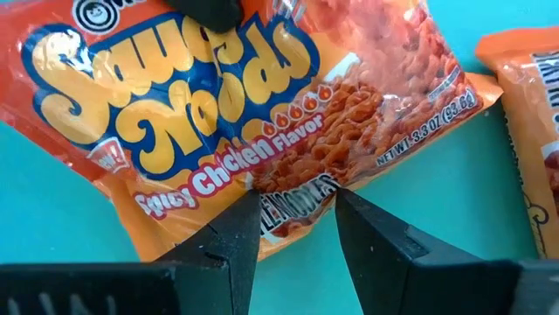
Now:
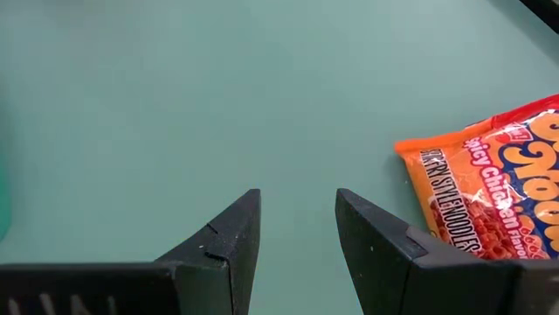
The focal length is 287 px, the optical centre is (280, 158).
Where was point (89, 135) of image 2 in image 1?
out of view
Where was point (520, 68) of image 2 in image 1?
out of view
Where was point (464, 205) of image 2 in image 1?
out of view
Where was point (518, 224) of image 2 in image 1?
out of view
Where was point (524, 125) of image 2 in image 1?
out of view
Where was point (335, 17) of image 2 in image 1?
out of view
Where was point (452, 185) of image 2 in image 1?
out of view
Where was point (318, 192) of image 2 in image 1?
hidden
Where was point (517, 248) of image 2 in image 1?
out of view
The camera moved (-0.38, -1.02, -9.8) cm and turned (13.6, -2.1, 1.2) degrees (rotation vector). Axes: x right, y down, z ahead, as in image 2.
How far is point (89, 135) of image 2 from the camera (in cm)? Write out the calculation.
Same point in image 1: out of view, so can't triangulate
Depth by eye: about 26.3 cm
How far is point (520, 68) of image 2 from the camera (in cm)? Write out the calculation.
Same point in image 1: out of view, so can't triangulate
Depth by eye: about 23.2 cm
